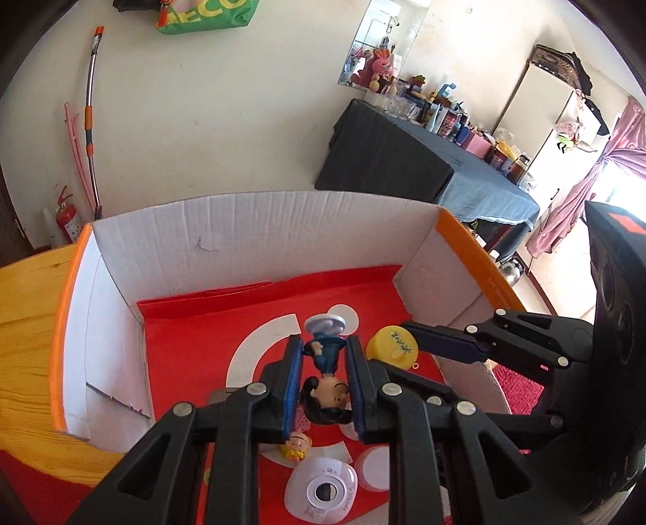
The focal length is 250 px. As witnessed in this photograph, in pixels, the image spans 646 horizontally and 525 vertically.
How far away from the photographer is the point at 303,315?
22.2cm

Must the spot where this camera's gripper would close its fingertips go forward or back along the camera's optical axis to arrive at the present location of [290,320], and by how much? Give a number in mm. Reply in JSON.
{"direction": "forward", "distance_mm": 85}

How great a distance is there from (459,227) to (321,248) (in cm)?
12.2

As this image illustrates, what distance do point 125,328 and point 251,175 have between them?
3.750 ft

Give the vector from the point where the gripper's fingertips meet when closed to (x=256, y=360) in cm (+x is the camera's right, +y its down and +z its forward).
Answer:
(-5.3, 2.9, 5.4)

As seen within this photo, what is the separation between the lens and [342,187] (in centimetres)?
112.0

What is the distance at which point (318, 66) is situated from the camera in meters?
0.755

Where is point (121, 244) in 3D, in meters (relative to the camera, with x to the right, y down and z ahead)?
(-0.123, -0.022, 0.113)

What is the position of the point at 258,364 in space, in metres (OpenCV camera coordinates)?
(-0.051, 0.067, 0.184)

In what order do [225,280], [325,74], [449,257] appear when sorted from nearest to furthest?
[225,280]
[449,257]
[325,74]

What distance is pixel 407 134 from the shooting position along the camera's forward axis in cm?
71.3

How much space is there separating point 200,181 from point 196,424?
1218mm

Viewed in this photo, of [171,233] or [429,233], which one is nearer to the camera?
[171,233]

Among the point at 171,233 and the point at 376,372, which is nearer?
the point at 376,372

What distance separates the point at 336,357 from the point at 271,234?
0.324ft

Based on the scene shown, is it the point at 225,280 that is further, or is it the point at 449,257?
the point at 449,257

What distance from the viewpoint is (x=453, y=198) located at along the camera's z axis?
2.302 ft

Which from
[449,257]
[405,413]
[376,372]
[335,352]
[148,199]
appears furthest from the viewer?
[148,199]

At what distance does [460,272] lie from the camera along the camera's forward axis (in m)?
0.197

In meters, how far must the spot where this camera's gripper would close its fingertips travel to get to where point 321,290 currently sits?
0.109

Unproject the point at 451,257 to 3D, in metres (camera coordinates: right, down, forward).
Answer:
(0.117, -0.021, 0.206)

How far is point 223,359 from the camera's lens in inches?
6.96

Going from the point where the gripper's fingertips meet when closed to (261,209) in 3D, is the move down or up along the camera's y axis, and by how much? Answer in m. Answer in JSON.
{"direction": "up", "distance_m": 0.080}

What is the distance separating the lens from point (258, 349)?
19.1 centimetres

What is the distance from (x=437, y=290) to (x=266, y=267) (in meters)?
0.162

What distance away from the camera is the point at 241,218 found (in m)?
0.148

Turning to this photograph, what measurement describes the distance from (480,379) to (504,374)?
0.372 ft
